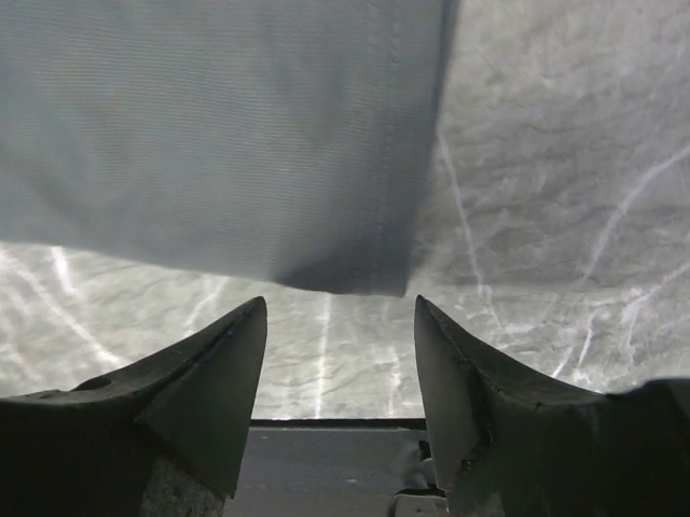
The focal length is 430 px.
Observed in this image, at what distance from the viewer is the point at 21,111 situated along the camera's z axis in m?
0.150

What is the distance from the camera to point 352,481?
10.19 inches

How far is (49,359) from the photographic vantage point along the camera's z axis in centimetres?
24.7

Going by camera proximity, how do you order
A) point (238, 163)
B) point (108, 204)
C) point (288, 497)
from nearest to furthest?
point (238, 163)
point (108, 204)
point (288, 497)

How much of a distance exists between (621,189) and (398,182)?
0.220 ft

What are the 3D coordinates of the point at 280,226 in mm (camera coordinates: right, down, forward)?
(-27, -11, 158)

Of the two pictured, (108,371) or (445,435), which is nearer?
(445,435)

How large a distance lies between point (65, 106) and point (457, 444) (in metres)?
0.162

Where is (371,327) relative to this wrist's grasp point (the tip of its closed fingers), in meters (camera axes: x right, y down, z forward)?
(0.013, 0.012, 0.031)

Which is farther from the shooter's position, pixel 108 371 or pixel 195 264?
pixel 108 371

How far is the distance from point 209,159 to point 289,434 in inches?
6.53

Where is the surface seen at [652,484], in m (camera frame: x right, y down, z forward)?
(0.025, 0.019, 0.035)

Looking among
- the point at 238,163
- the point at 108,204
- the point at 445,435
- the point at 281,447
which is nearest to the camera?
the point at 445,435

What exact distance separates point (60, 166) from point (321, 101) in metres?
0.109

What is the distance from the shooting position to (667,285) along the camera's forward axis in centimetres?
14.3

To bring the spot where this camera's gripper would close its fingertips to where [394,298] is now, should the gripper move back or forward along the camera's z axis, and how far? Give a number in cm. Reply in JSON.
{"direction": "forward", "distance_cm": 2.0}

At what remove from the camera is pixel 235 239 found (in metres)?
0.166

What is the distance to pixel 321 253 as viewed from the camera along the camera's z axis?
0.162 meters

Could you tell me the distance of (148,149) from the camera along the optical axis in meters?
0.149

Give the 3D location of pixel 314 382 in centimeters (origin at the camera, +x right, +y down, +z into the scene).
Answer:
(-1.9, 6.3, 21.1)

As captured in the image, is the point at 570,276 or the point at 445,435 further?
the point at 570,276

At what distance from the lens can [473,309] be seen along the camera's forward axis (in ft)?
0.539

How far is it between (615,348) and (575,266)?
4.5 centimetres

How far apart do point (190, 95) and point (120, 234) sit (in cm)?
7.5

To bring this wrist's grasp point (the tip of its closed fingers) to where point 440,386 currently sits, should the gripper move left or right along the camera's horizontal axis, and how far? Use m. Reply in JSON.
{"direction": "right", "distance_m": 0.026}

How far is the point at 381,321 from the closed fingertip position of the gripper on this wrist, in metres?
0.034

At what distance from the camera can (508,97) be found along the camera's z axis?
0.385 ft
